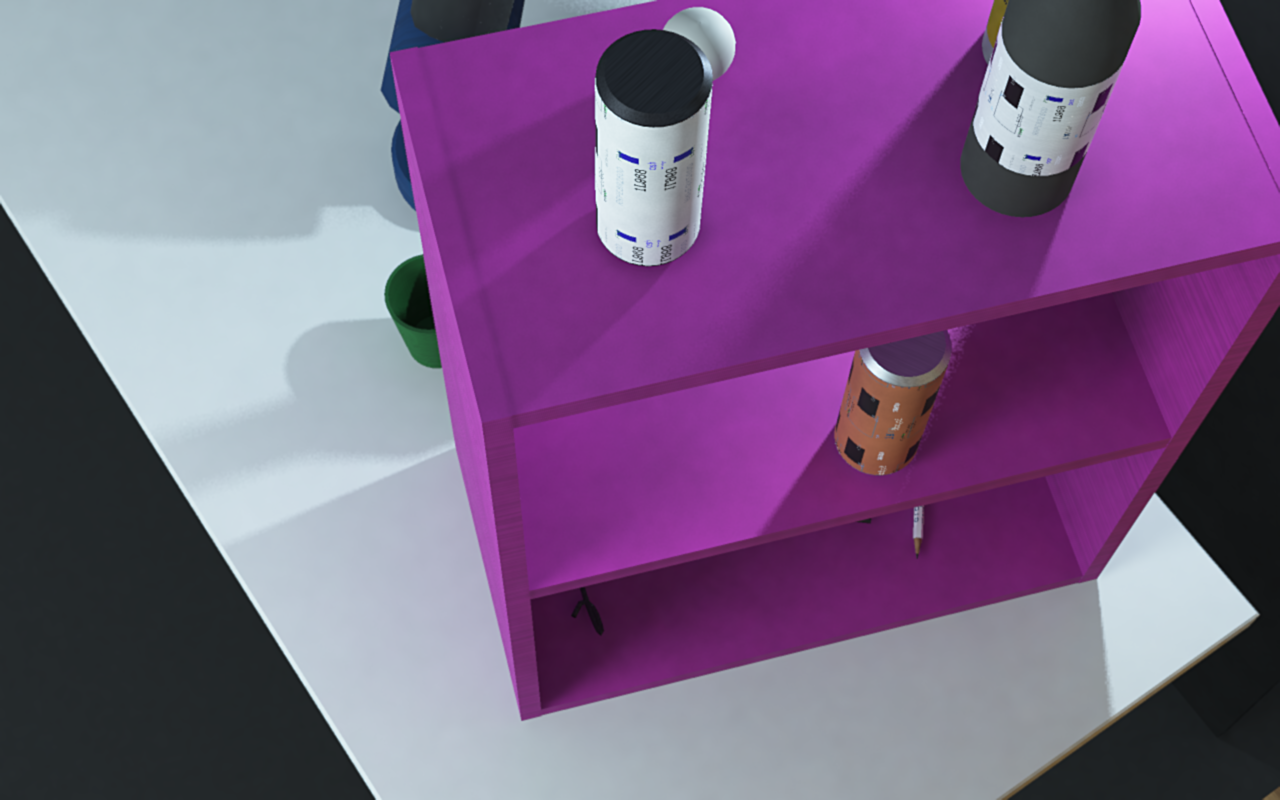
- Tell me if the can at column 890, row 401 is beyond 0.58 m from the camera.
- Yes
- How far off is the spot at pixel column 1256, row 47 from whoever took this picture? No need to be exact.
- Around 1.6 m.
- does the spot at pixel column 1198, row 430 sit closer to the lens than the spot at pixel column 940, row 582 does
- No
